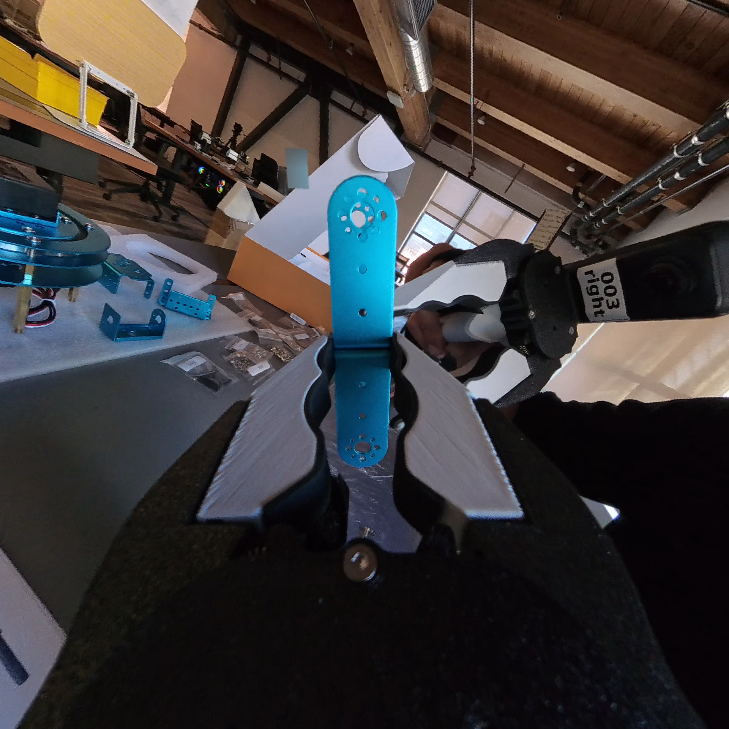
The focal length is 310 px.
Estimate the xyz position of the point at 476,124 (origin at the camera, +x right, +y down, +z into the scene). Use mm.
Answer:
(1780, -3824, 4870)

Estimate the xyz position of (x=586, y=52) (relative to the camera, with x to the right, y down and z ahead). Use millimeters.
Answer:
(1988, -2796, 2745)

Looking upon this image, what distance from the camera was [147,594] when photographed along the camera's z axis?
51 millimetres

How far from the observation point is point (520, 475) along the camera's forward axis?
7.1 centimetres

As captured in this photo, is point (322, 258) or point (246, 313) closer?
point (246, 313)

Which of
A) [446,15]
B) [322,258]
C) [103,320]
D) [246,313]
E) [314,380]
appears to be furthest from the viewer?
[446,15]

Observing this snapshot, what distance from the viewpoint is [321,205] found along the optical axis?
0.503 meters

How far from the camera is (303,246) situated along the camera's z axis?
528 mm

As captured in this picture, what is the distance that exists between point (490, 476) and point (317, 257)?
2.753 feet

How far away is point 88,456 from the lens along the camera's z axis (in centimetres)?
18.7

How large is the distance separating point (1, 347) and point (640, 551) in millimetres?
554

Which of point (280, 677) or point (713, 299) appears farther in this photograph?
point (713, 299)

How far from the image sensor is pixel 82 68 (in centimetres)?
83.8

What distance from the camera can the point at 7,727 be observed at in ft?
0.339

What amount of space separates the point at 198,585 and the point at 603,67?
436.6 cm

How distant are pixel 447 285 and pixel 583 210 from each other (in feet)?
20.357

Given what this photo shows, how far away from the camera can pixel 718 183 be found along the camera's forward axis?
342.2 centimetres

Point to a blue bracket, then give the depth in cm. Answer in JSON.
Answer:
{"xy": [362, 276], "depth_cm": 11.8}
